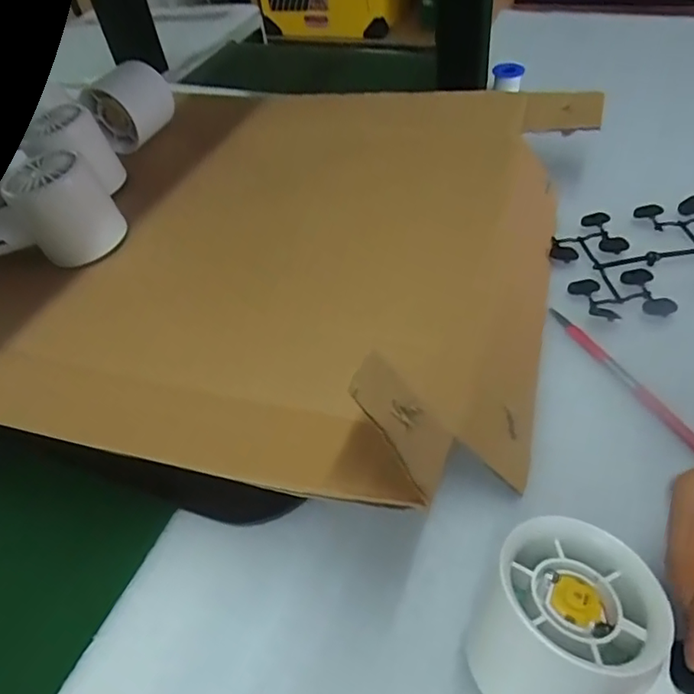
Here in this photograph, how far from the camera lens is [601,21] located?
1.907 ft

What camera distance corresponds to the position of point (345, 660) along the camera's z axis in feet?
0.762

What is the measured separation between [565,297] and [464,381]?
5.88 inches

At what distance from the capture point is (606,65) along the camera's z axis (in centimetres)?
68.1

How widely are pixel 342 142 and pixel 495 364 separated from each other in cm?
21.8

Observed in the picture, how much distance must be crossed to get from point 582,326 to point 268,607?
9.28 inches

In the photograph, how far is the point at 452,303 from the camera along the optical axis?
449mm

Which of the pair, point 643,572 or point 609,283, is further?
point 609,283

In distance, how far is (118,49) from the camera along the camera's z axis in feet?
2.035

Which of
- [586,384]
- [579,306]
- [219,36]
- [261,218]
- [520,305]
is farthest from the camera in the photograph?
[219,36]

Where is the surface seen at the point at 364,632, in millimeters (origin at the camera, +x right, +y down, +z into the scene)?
(8, 122, 238)

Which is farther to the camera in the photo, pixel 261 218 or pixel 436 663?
pixel 261 218

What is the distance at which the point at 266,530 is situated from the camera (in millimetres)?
266

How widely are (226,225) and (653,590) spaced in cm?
31.5

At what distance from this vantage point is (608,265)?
1.204 feet

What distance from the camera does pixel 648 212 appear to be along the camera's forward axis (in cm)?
39.4

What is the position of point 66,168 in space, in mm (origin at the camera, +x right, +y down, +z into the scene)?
(-170, -108, 336)

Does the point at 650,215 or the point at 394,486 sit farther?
the point at 650,215

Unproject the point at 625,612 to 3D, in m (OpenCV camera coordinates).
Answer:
(0.096, 0.091, 0.191)

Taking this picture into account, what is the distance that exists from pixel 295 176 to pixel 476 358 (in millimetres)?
211

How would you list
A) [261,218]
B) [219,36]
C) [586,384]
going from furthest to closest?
[219,36] → [261,218] → [586,384]

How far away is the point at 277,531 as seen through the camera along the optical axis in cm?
26.5

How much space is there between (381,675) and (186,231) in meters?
0.295
